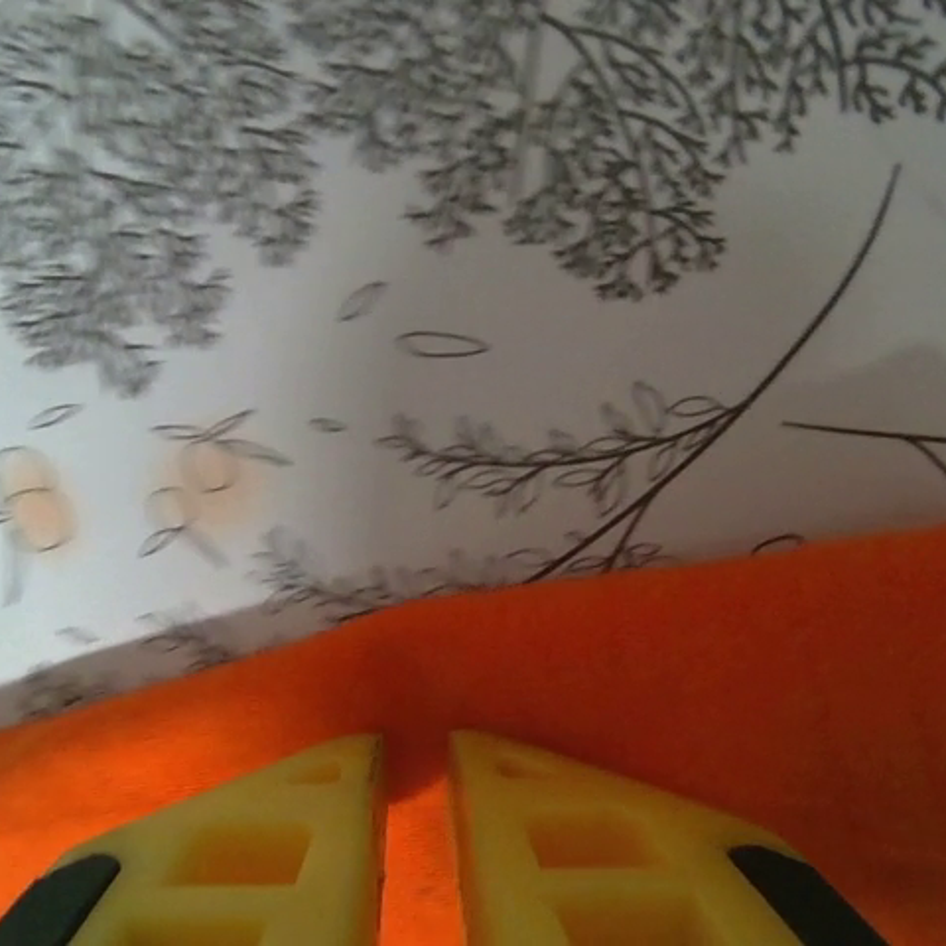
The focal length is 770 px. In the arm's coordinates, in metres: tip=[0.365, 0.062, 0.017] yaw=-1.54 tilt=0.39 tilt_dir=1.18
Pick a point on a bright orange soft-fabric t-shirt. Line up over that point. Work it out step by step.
Bright orange soft-fabric t-shirt: at (834, 690)
Going straight down, the gripper lands at: (419, 765)
Gap right in the picture: about 0.043 m
Gap up in the picture: about 0.019 m
Picture right, in the arm's axes = (cos(yaw), sin(yaw)) = (cos(-1.54), sin(-1.54)) = (0.031, -1.000)
Picture up, in the arm's axes = (-sin(yaw), cos(yaw)) = (1.000, 0.031)
Move = gap right * picture right + gap up * picture up = 0.043 * (0.031, -1.000) + 0.019 * (1.000, 0.031) = (0.020, -0.042) m
Target = tip + move = (0.365, 0.062) + (0.020, -0.042) = (0.385, 0.020) m
Distance to move = sqrt(0.020^2 + (-0.042)^2) = 0.047 m
Lined up before the move (within 0.02 m)? 0.047 >= 0.02, so no
